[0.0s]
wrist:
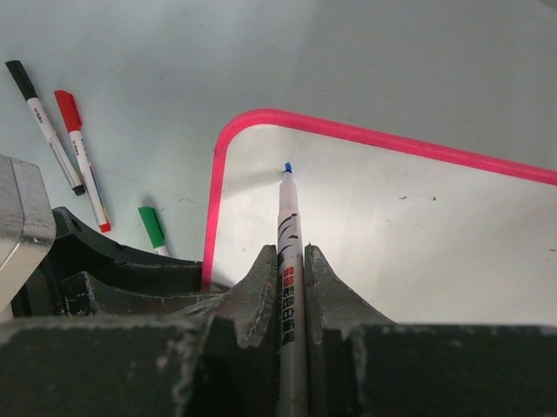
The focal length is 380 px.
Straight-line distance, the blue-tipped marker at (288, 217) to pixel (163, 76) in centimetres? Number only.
30.2
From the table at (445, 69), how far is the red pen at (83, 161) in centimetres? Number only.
39.7
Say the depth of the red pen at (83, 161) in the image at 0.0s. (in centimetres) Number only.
36.3
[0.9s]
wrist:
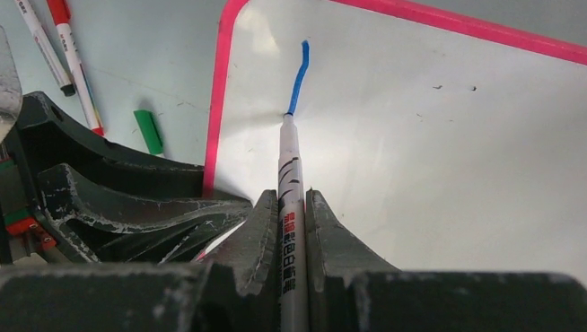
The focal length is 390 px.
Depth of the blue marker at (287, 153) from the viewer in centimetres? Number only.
14.8
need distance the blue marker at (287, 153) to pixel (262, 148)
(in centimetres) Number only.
5.1
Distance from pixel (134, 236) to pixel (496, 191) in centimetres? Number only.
19.1
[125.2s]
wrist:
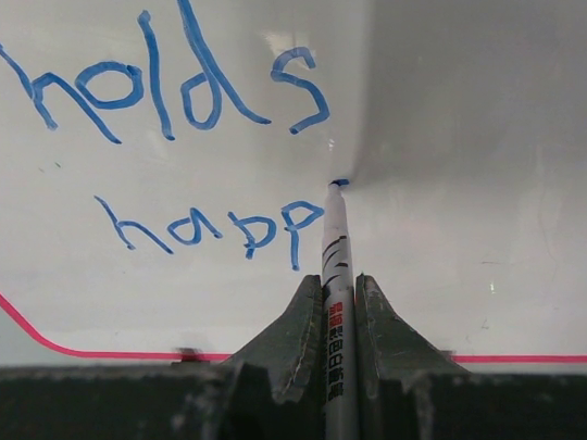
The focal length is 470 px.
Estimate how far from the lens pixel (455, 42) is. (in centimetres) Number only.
14.2
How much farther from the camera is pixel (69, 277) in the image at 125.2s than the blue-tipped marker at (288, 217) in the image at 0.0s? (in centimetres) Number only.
11.0
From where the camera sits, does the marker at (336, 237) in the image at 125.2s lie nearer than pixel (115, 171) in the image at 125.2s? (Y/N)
Y.
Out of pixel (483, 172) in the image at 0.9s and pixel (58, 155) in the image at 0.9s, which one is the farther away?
pixel (483, 172) in the image at 0.9s
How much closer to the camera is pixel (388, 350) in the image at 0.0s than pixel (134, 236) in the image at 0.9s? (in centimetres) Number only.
13.6
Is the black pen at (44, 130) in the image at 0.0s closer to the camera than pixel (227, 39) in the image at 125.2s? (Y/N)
N.
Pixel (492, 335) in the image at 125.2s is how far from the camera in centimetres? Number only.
24.4
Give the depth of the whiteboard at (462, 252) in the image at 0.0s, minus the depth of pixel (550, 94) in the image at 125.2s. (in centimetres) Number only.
6.9
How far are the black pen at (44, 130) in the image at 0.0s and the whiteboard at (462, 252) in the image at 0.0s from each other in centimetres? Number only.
37.4
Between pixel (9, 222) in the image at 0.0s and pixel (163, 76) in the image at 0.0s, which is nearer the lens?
pixel (9, 222) in the image at 0.0s
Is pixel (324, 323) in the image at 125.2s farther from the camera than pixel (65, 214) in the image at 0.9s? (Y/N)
N.
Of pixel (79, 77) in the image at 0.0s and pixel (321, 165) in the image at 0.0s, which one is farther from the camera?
pixel (79, 77) in the image at 0.0s
